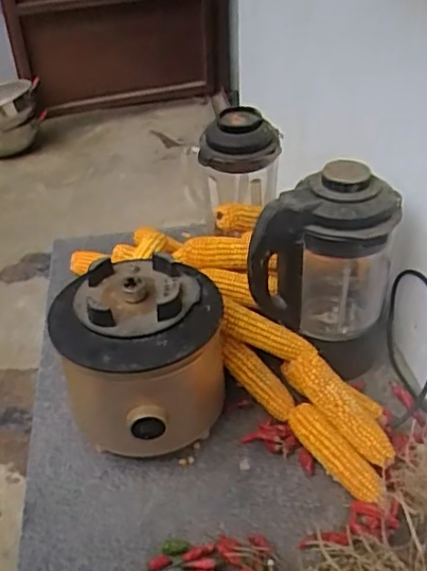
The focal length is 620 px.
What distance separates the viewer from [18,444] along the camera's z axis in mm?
1404

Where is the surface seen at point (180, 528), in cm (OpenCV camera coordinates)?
(-3.9, 28.4, 71.0)

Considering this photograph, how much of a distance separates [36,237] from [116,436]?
158.3cm

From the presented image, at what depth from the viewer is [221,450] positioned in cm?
79.8

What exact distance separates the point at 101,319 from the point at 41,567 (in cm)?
28.6

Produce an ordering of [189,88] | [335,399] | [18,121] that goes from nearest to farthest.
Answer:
[335,399] < [18,121] < [189,88]

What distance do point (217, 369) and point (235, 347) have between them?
0.041m

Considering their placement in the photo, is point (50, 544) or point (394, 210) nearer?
point (50, 544)

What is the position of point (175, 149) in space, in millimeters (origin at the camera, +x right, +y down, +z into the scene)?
(-156, -554, 2576)

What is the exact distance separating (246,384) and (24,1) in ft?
6.125

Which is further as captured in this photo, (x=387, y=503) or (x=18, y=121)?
(x=18, y=121)

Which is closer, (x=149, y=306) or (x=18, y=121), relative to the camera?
(x=149, y=306)

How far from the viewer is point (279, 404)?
32.36 inches

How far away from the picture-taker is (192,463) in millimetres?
784

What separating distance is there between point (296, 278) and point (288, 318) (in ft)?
0.225

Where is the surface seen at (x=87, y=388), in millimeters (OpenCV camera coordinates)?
(-148, 122, 721)

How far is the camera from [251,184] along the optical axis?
3.310 feet

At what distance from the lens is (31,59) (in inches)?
94.40

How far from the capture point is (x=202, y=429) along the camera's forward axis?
0.806 m

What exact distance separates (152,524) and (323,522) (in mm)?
201

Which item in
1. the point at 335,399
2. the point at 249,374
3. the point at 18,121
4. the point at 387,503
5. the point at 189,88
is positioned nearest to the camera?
the point at 387,503

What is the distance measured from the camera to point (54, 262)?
114.8 cm

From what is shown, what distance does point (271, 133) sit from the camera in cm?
97.1
